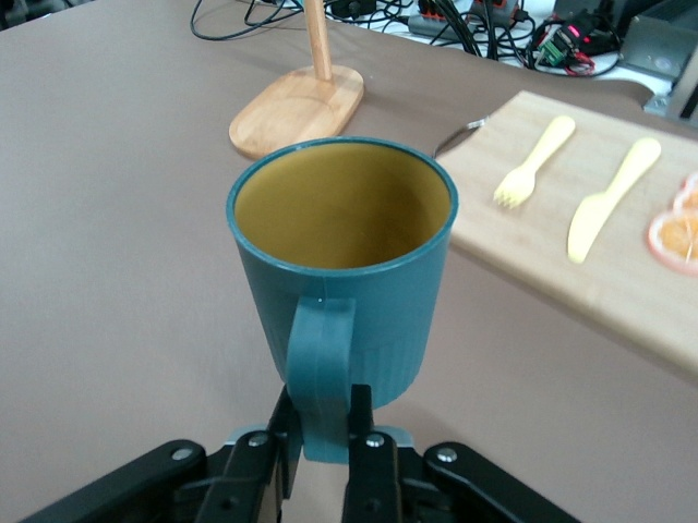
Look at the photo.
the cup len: 0.110 m.
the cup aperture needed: 0.067 m.
